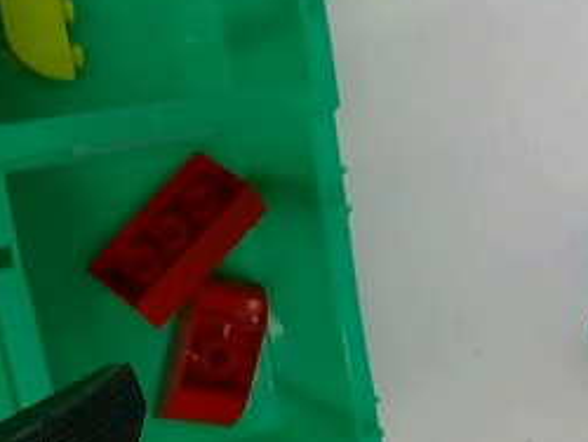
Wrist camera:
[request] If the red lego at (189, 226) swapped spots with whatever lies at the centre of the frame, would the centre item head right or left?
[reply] left
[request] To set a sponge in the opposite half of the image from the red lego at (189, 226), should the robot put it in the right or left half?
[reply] right
